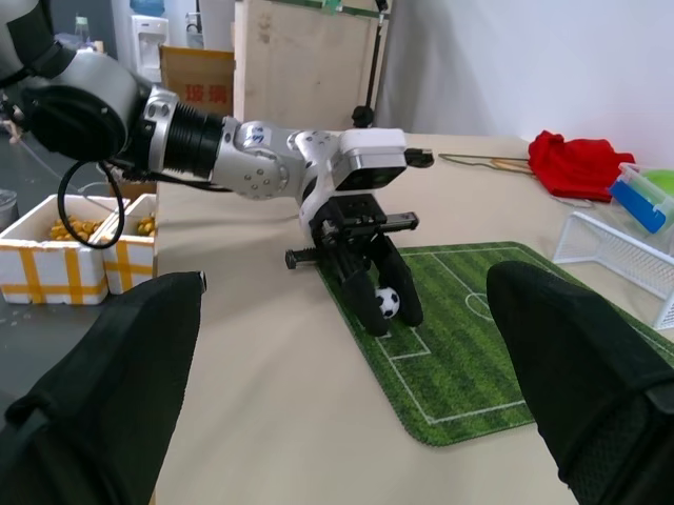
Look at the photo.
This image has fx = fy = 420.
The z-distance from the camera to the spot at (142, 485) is 0.07 m.
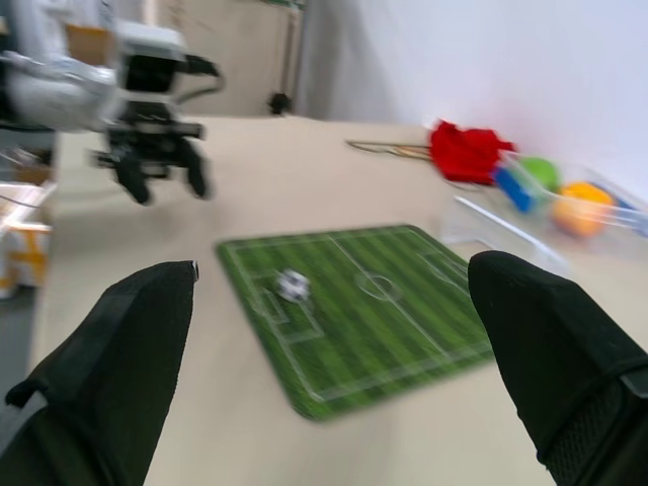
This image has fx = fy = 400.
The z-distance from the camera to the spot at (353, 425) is 0.22 m.
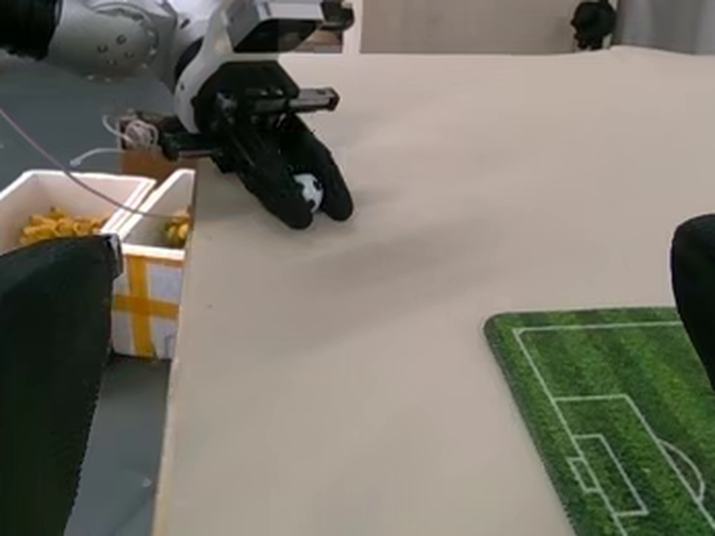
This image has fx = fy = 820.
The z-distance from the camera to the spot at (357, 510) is 0.26 m.
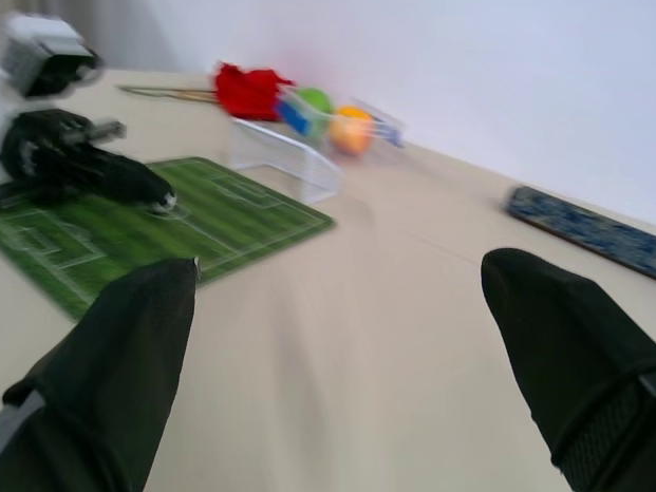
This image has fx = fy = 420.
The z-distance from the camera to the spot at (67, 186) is 0.31 m.
